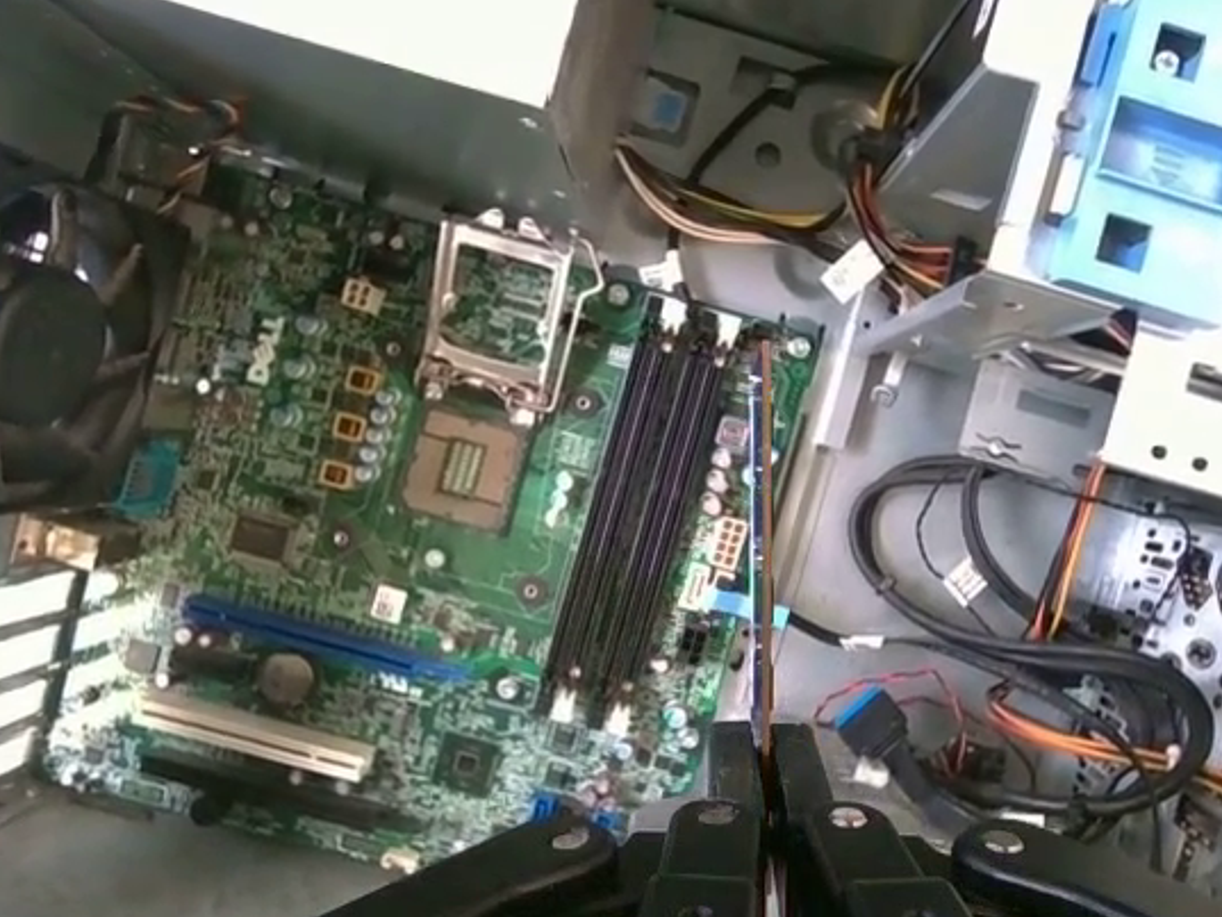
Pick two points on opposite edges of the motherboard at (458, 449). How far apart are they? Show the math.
Physical size ≈ 24.9 cm
Endpoints: (349, 853), (520, 226)
Size in pixels = √((520 - 349)² + (853 - 226)²) = 650 px
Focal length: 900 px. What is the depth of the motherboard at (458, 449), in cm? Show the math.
Depth = focal length × physical size / size in pixels = 900 × 24.9 / 650 = 34.5 cm
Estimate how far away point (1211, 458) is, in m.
0.208
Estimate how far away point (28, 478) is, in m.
0.250
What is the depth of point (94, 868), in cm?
30.8
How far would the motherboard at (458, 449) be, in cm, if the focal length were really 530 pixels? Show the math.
Depth = focal length × physical size / size in pixels = 530 × 24.9 / 650 = 20.3 cm
